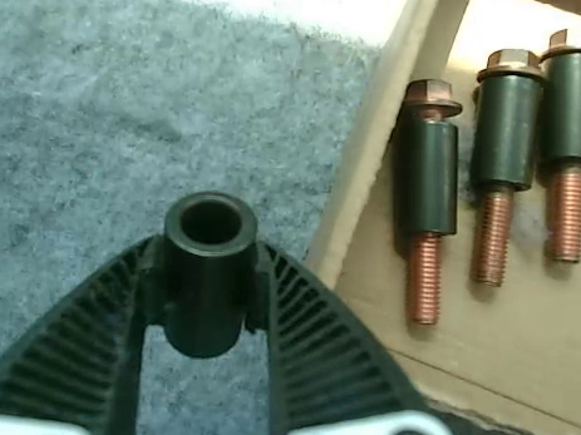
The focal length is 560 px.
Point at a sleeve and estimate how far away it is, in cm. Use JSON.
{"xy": [210, 268], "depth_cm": 11.3}
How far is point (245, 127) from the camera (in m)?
0.19
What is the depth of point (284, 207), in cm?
18.8
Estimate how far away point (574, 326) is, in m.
0.18
